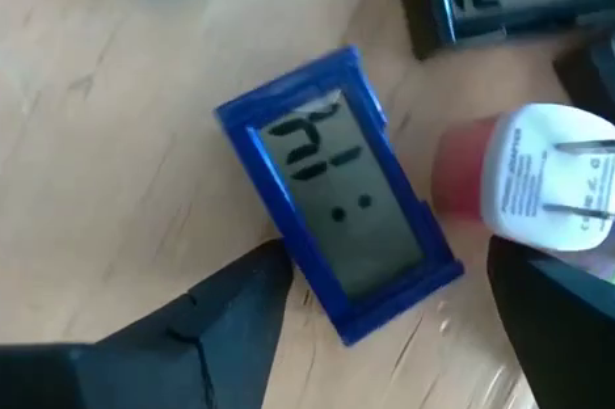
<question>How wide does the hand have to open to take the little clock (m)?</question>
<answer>0.030</answer>
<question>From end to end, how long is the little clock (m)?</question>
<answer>0.059</answer>
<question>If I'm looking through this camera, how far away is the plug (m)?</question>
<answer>0.082</answer>
